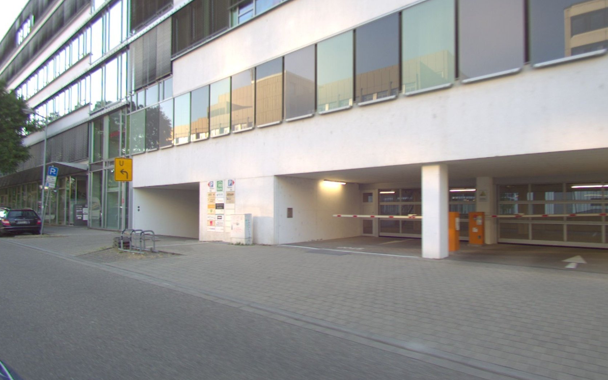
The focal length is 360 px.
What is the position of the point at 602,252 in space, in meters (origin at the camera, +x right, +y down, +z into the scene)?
(8.10, 1.64, 9.93)

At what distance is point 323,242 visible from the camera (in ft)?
43.0

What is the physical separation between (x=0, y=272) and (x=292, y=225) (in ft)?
26.5

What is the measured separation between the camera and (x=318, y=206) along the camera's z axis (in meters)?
14.1

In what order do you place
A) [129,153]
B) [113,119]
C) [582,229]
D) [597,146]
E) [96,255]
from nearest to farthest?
[597,146], [96,255], [582,229], [129,153], [113,119]

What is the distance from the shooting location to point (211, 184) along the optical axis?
14.5 metres

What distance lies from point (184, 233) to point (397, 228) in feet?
41.6

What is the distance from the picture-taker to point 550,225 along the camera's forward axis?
39.0 feet

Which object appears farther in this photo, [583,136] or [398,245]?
[398,245]

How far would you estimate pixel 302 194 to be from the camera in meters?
13.3

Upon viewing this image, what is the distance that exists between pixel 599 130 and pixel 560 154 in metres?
1.23

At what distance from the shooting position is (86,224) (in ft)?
83.4

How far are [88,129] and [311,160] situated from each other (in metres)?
18.7

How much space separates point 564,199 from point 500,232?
2.13 meters

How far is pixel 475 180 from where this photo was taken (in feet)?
43.7

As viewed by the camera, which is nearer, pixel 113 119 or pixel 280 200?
pixel 280 200

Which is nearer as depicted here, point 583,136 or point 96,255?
point 583,136

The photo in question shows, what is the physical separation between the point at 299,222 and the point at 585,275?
27.6 feet

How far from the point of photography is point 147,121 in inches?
788

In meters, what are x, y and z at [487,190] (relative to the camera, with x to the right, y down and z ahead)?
(6.38, 0.01, 12.68)

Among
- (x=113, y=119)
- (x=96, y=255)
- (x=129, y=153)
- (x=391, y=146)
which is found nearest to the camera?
(x=391, y=146)

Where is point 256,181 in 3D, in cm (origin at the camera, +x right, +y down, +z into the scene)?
(-169, -30, 1276)

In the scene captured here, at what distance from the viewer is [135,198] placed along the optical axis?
63.2 ft
